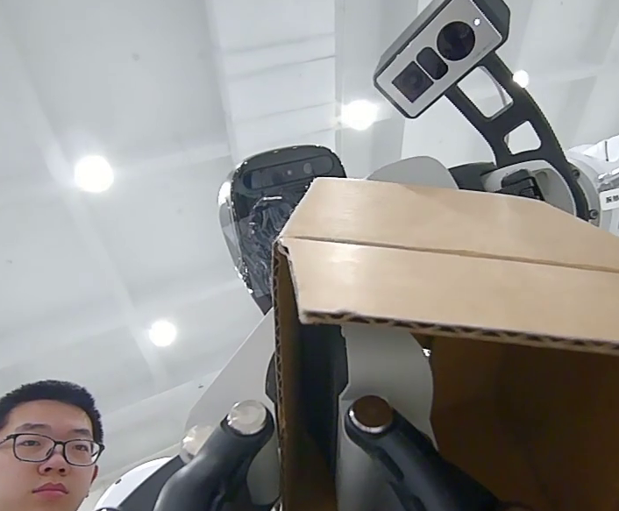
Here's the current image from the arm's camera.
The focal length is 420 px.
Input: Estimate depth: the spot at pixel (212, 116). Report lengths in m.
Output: Roughly 4.70 m.
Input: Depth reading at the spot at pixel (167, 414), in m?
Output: Roughly 6.25 m.
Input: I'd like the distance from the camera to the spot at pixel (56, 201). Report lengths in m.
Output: Roughly 4.73 m.
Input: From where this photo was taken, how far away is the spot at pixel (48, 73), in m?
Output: Roughly 4.15 m.
